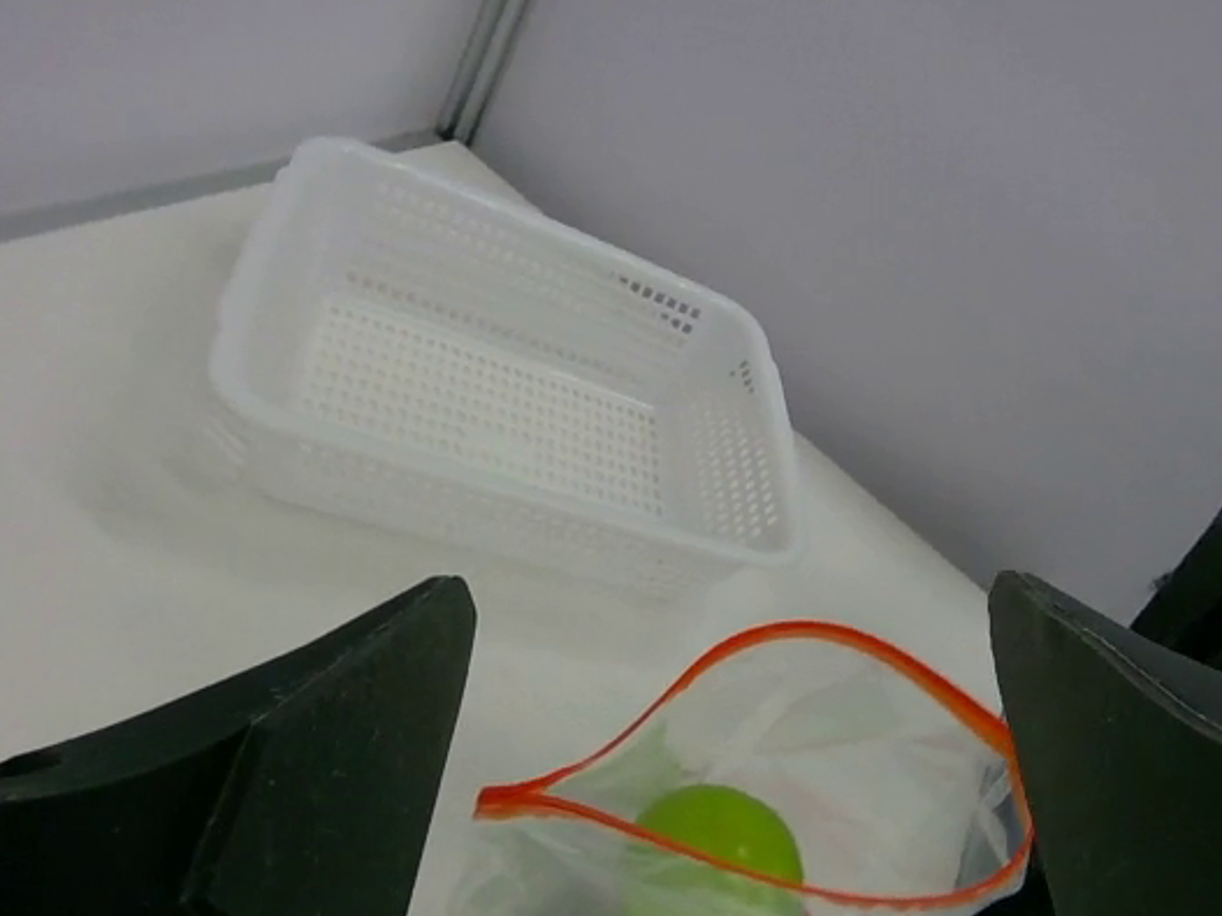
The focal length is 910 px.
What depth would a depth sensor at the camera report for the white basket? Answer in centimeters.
64.9 cm
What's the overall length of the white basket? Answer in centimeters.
34.8 cm
